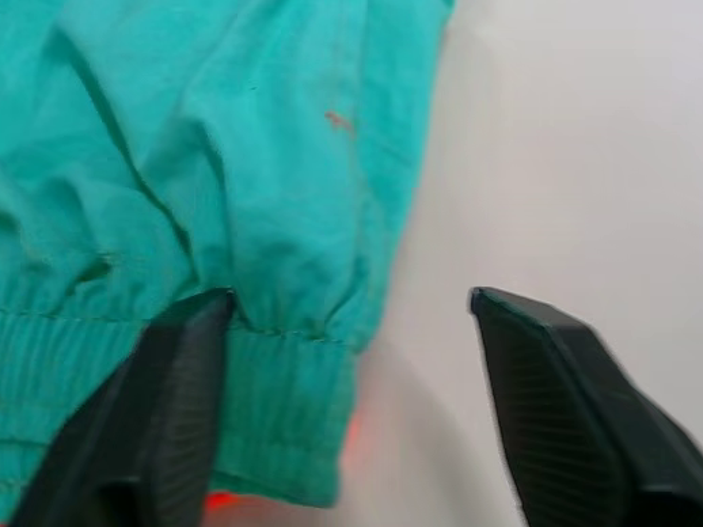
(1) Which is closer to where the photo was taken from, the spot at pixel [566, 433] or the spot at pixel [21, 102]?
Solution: the spot at pixel [566, 433]
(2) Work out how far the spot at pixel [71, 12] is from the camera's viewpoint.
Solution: 14.1 cm
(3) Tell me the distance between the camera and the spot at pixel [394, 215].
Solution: 12.0 cm
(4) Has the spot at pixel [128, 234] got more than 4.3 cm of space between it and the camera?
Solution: yep
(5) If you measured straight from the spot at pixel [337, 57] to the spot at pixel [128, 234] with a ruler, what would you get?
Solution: 6.9 cm
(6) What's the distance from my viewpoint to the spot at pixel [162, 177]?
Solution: 11.2 cm
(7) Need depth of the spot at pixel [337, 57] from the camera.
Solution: 13.5 cm
